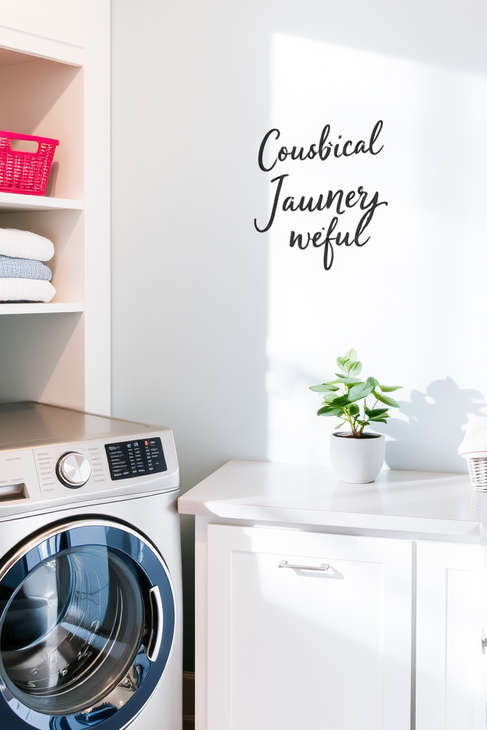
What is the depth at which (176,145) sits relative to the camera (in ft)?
8.77

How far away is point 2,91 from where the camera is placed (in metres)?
2.68

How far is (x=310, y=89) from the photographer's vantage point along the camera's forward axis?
253cm

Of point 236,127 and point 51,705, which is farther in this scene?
point 236,127

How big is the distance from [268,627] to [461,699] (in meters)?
0.49

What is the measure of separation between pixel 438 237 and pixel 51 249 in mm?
1152

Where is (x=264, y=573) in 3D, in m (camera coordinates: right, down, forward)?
(0.05, 0.53, 2.15)

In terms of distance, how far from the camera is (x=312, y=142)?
2.54 metres

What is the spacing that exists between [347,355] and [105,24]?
1302 mm

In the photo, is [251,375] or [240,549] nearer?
[240,549]

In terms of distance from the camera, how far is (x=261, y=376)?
264cm

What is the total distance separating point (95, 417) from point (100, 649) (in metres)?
0.67

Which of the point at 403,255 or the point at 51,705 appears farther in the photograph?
the point at 403,255

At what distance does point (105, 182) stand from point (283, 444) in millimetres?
1013

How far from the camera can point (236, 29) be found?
2.59 m

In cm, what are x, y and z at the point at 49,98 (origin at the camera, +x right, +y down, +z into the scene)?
(-61, -84, 264)

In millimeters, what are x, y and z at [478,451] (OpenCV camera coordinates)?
(572, 211, 2083)

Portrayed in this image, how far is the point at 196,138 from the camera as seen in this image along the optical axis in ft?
8.71

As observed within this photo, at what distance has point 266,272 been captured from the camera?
8.54 ft

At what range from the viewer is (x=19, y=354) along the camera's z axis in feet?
8.96

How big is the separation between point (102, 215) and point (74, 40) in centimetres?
53
